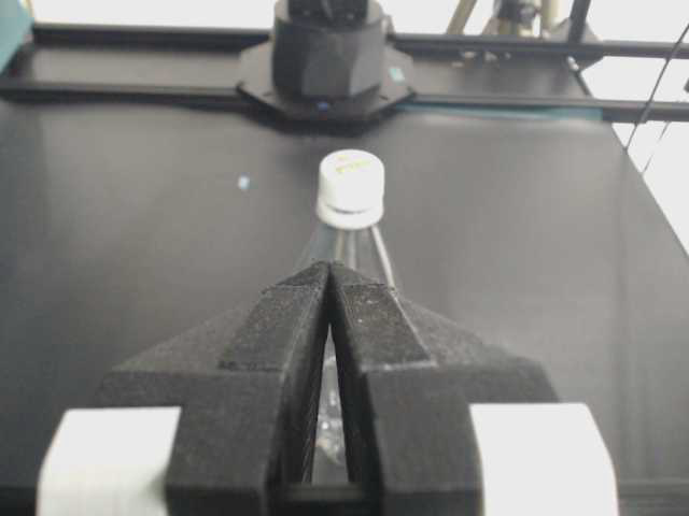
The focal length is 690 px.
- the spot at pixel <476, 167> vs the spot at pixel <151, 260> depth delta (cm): 13
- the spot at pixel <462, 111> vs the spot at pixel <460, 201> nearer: spot at pixel <460, 201>
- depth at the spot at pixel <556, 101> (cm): 78
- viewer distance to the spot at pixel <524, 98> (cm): 79
